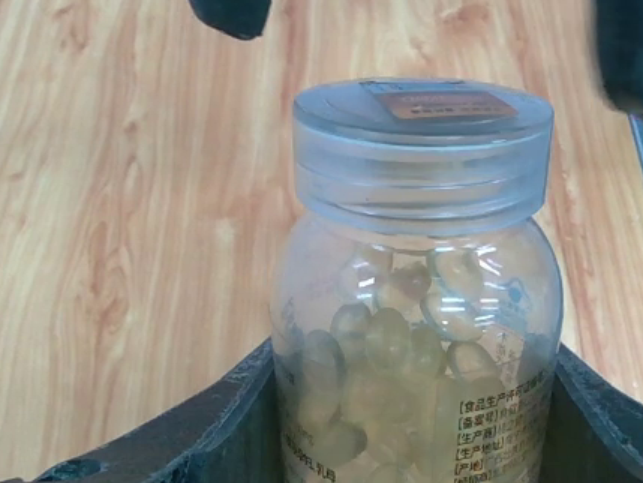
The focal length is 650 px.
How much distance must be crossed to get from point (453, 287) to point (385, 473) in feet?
0.10

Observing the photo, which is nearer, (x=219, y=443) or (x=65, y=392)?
(x=219, y=443)

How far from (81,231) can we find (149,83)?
0.13 m

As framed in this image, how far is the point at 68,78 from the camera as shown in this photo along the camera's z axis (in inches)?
20.94

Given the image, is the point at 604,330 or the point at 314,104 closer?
the point at 314,104

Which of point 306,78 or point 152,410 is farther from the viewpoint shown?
point 306,78

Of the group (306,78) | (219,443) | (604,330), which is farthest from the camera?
(306,78)

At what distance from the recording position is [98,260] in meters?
0.45

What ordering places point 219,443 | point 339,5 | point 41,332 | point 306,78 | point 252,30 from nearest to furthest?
point 219,443, point 252,30, point 41,332, point 306,78, point 339,5

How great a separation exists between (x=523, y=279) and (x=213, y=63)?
47.0 cm

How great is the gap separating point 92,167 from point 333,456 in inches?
16.79

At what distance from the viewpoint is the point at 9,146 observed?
1.653 ft

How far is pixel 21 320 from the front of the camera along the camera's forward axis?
1.422 feet

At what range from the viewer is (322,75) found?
51.1 centimetres

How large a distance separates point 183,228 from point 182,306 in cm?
5.7

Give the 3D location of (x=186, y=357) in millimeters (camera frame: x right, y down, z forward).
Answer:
(-80, 71, 408)

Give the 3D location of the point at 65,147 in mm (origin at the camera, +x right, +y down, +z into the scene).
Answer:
(-180, -66, 498)

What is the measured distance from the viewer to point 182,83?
519mm

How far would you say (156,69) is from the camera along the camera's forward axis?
52.9 cm

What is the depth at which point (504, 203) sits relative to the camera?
0.09m

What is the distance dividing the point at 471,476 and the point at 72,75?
509 mm

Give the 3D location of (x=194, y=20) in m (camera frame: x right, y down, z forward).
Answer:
(-0.100, -0.178, 0.552)

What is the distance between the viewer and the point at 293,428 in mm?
110
